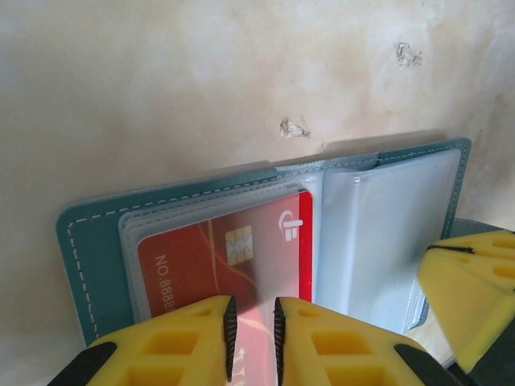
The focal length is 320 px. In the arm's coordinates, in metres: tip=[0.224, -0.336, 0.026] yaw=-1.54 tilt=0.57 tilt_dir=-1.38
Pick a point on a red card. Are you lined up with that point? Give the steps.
Red card: at (249, 253)
Where the gripper would land: (248, 304)
Error right in the picture ~ 0.001 m
Error up in the picture ~ 0.017 m
Picture right, in the arm's axes = (cos(yaw), sin(yaw)) = (cos(-1.54), sin(-1.54)) = (0.031, -1.000)
Picture up, in the arm's axes = (-sin(yaw), cos(yaw)) = (1.000, 0.031)
Move = error right * picture right + error up * picture up = 0.001 * (0.031, -1.000) + 0.017 * (1.000, 0.031) = (0.017, 0.000) m
Goal = tip + move = (0.224, -0.336) + (0.017, 0.000) = (0.241, -0.336) m
Length of the move = sqrt(0.017**2 + 0.000**2) = 0.017 m
Lined up (within 0.02 m)? 0.017 < 0.02, so yes
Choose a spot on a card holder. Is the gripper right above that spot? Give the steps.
Card holder: at (88, 232)
Where the gripper would land: (248, 304)
Error right in the picture ~ -0.039 m
Error up in the picture ~ 0.033 m
Picture right, in the arm's axes = (cos(yaw), sin(yaw)) = (cos(-1.54), sin(-1.54)) = (0.031, -1.000)
Picture up, in the arm's axes = (-sin(yaw), cos(yaw)) = (1.000, 0.031)
Move = error right * picture right + error up * picture up = -0.039 * (0.031, -1.000) + 0.033 * (1.000, 0.031) = (0.032, 0.040) m
Goal = tip + move = (0.224, -0.336) + (0.032, 0.040) = (0.256, -0.296) m
Length of the move = sqrt(0.032**2 + 0.040**2) = 0.051 m
Lined up (within 0.02 m)? 0.051 >= 0.02, so no
